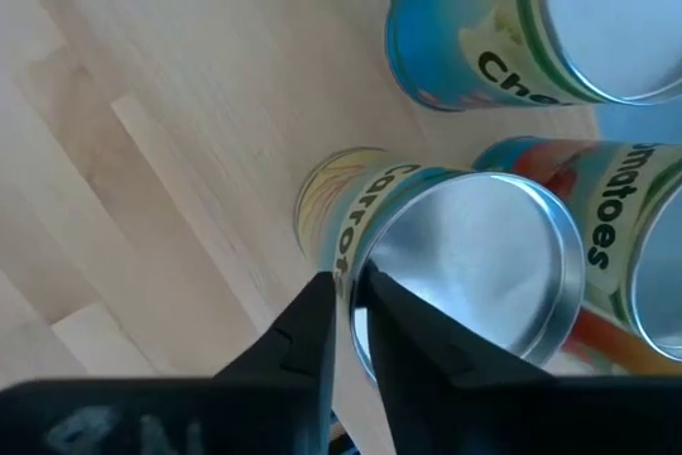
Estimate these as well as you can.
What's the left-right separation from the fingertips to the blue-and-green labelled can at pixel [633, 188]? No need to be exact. Right by 9 cm
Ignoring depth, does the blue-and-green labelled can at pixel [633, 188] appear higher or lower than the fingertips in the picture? Higher
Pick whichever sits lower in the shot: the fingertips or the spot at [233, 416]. The spot at [233, 416]
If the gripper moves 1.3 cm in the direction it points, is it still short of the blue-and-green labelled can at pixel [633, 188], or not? Yes
